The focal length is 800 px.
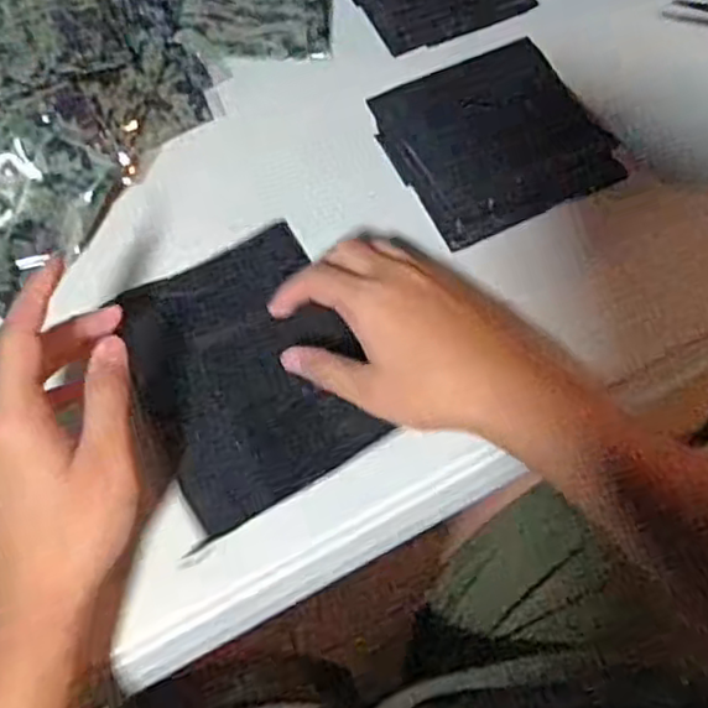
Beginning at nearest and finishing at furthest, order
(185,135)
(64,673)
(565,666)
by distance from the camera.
(64,673) → (565,666) → (185,135)

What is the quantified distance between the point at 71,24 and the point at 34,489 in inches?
13.91

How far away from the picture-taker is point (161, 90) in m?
0.602

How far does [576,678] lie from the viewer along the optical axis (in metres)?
0.499

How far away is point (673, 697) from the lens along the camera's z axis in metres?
0.464

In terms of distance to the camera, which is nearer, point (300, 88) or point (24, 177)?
point (24, 177)

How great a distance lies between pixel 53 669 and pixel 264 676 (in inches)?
11.41

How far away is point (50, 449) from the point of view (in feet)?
1.272

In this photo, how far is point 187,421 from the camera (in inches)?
19.00

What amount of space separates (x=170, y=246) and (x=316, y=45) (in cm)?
22.0

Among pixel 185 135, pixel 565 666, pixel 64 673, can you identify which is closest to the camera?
pixel 64 673

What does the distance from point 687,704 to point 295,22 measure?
563 millimetres

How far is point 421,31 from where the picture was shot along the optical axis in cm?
63.6

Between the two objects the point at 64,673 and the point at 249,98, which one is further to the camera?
the point at 249,98

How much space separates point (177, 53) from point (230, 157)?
4.35 inches

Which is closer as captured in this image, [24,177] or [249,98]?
[24,177]

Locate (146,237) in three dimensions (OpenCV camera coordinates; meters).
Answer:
(-0.147, -0.086, 0.575)

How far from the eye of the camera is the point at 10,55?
559 millimetres

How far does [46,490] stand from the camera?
0.384 metres

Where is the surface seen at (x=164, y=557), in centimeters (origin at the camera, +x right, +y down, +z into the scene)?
(-9.9, 10.5, 45.4)

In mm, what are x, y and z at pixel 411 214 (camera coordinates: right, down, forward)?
(42, -102, 567)

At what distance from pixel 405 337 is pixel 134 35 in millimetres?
344

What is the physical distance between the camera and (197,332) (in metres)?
0.512
